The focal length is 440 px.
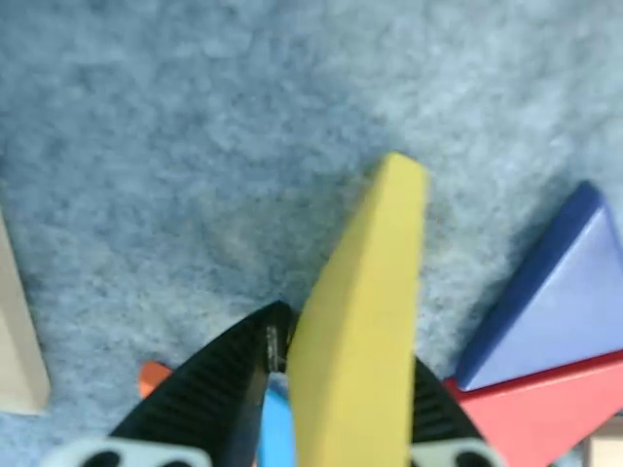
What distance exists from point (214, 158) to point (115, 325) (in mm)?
62

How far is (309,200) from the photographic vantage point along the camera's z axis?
0.310 feet

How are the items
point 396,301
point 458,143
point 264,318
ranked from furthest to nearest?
point 264,318, point 458,143, point 396,301

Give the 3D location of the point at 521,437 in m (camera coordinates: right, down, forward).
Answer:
(0.061, 0.062, 0.134)

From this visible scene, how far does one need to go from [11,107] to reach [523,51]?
94 mm

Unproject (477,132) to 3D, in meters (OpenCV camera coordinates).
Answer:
(0.030, -0.019, 0.084)

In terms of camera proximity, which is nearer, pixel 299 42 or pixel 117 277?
pixel 299 42

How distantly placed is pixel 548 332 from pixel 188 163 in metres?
0.091

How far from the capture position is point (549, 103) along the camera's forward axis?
80 millimetres

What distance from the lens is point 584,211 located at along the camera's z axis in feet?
0.284

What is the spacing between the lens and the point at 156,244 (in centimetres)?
10.3

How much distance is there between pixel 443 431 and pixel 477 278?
4.0cm

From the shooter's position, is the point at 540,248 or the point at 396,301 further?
the point at 540,248

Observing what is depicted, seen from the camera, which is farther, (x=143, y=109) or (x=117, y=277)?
(x=117, y=277)

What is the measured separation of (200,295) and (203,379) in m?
0.028

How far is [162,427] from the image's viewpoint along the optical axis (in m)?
0.078

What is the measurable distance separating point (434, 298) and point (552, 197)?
0.119 feet

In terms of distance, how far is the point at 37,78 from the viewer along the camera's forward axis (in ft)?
0.261

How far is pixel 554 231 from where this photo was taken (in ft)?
0.309

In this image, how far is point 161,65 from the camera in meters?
0.078

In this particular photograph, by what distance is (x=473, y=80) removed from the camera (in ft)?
0.257

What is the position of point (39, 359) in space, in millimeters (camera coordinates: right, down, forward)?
(-82, 36, 127)

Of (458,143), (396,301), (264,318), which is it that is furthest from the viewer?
(264,318)
